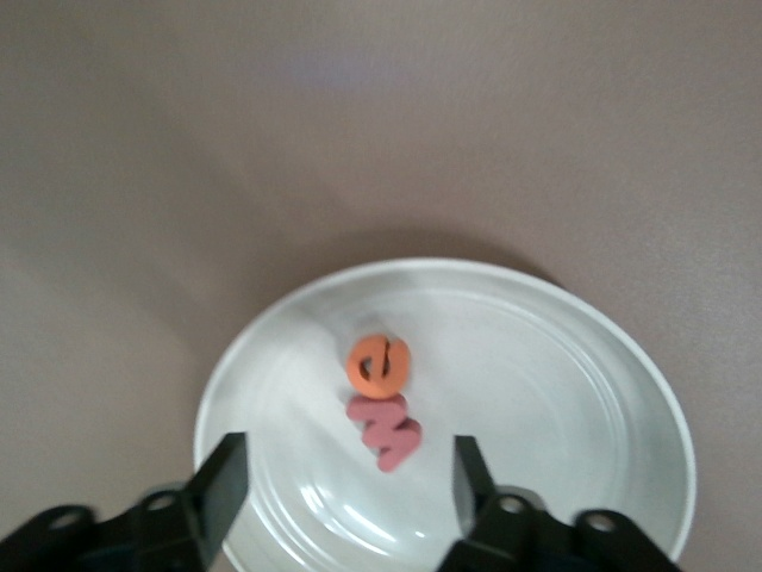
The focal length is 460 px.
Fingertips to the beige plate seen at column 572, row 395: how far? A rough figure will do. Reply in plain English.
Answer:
The gap is 9 cm.
